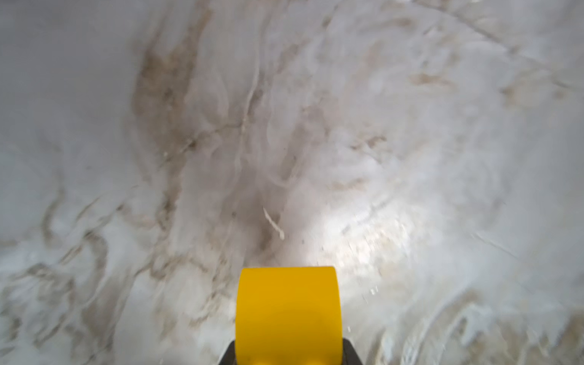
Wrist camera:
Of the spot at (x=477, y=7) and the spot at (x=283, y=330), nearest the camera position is the spot at (x=283, y=330).
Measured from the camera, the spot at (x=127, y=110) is 11.3cm away.
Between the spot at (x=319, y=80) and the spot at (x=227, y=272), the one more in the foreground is the spot at (x=319, y=80).
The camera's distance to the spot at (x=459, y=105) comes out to 11.7cm.
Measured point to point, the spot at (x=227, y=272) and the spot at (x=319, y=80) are 9.9cm apart.
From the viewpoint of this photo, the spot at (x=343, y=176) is 12.2cm away.
